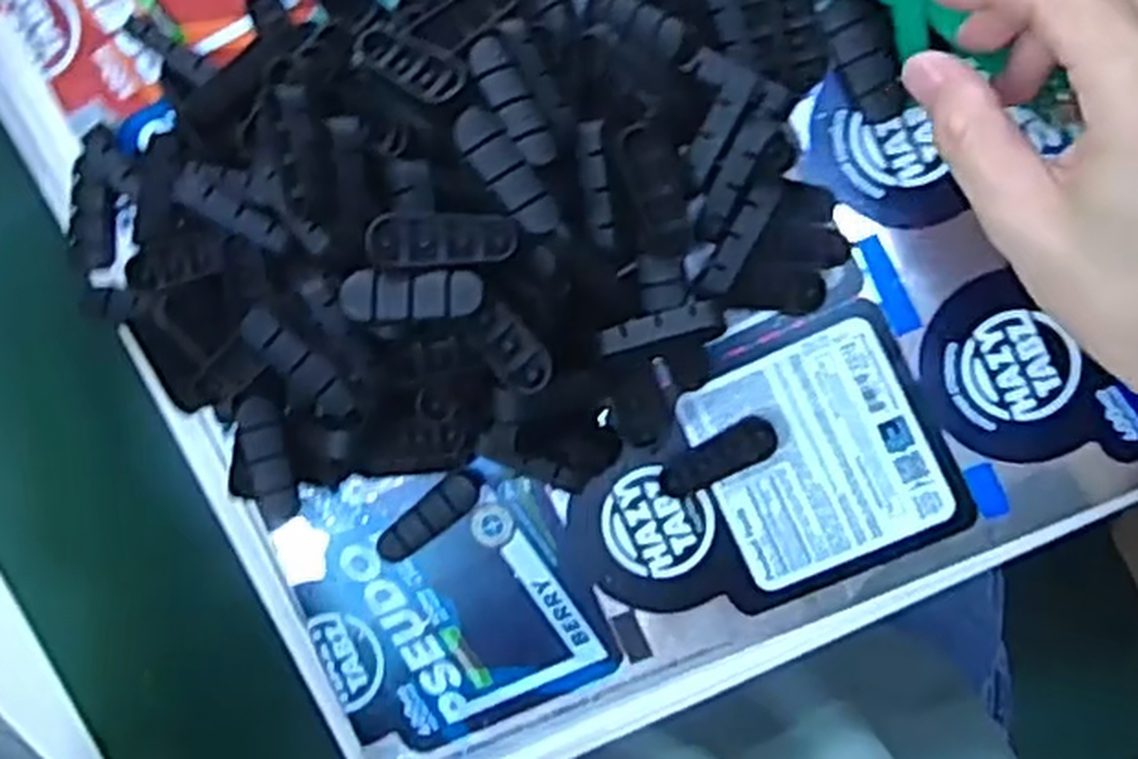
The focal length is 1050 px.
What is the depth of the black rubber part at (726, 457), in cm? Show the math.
Endpoints: (660, 487), (775, 429)
Actual span ~ 5.0 cm
Span in the image = sqrt((775 - 660)**2 + (487 - 429)**2) = 129 px
Distance from the camera = focal length * actual span / span in the image = 1050 * 5.0 / 129 = 40.7 cm
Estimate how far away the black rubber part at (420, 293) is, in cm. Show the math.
Endpoints: (339, 296), (484, 296)
Actual span ~ 4.8 cm
Span in the image = 484 - 339 = 145 px
Distance from the camera = focal length * actual span / span in the image = 1050 * 4.8 / 145 = 34.8 cm
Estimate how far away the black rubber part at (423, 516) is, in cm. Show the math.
Endpoints: (383, 559), (479, 473)
Actual span ~ 5.2 cm
Span in the image = sqrt((479 - 383)**2 + (559 - 473)**2) = 129 px
Distance from the camera = focal length * actual span / span in the image = 1050 * 5.2 / 129 = 42.3 cm
